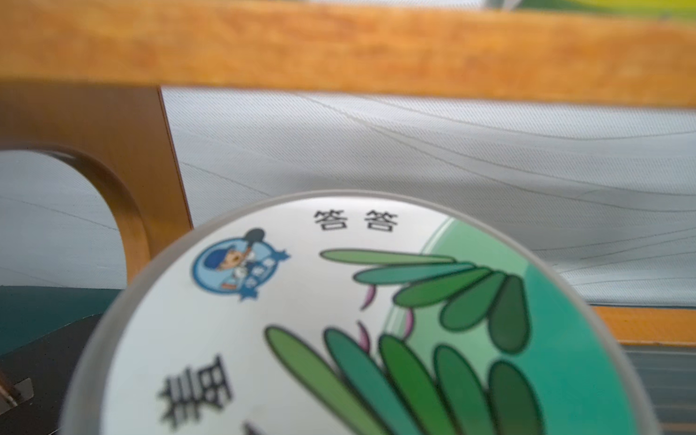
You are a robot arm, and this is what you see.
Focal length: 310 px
Input: How far is the spot at (x=612, y=189) from where the picture was taken?
Output: Approximately 36.8 cm.
Input: The spot at (x=662, y=195) to the spot at (x=612, y=189), how far?
Output: Estimated: 6.4 cm.
Input: Is the spot at (x=60, y=303) less than 60 cm away from where the picture was taken? Yes or no?
Output: yes
Input: Depth estimate for the spot at (x=242, y=143), please.
Output: It's about 35.0 cm away.
Input: What distance is the spot at (x=118, y=210) from the camera at?
Output: 12.5 cm.
Input: What is the distance between the camera and the spot at (x=662, y=195)?
Output: Roughly 37.2 cm from the viewpoint.
Input: If I'm looking through this camera, how far away is the spot at (x=164, y=221)?
Output: Close to 14.3 cm.
Input: What's the depth to the spot at (x=522, y=164)?
Output: 35.5 cm, roughly.
